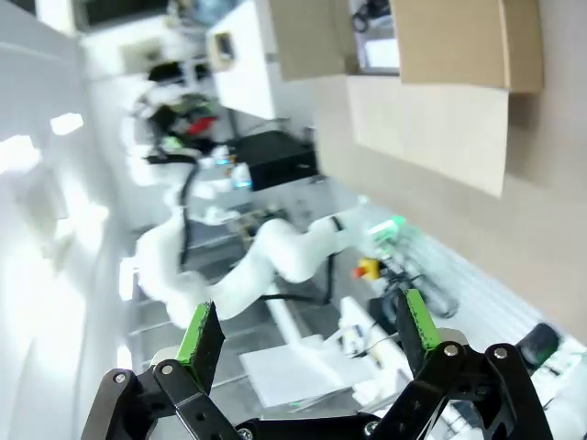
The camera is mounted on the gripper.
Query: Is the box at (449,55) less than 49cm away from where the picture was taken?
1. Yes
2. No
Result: 1.
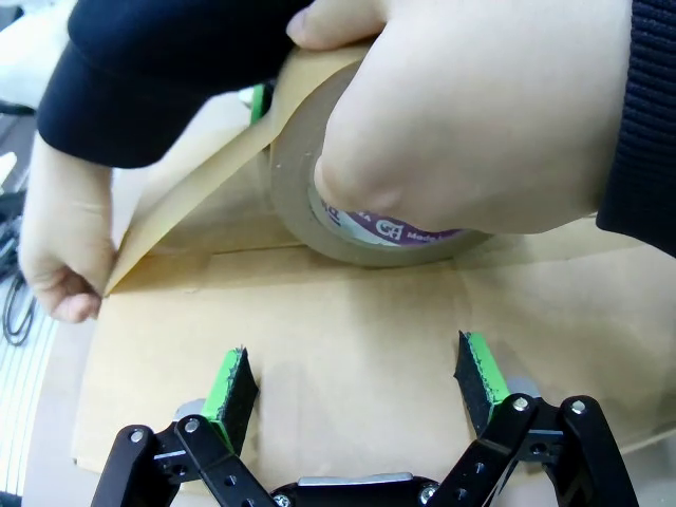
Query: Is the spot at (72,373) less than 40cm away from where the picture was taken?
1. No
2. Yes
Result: 2.
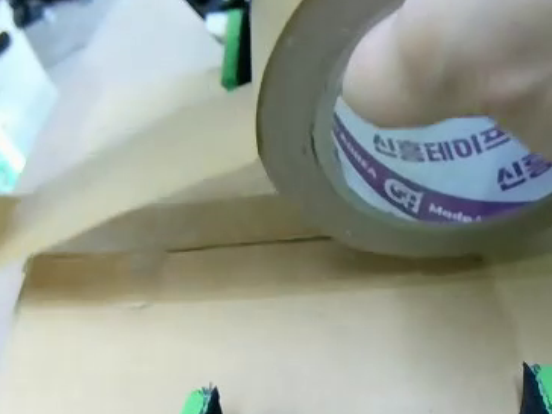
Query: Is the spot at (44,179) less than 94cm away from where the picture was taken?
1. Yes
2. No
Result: 1.
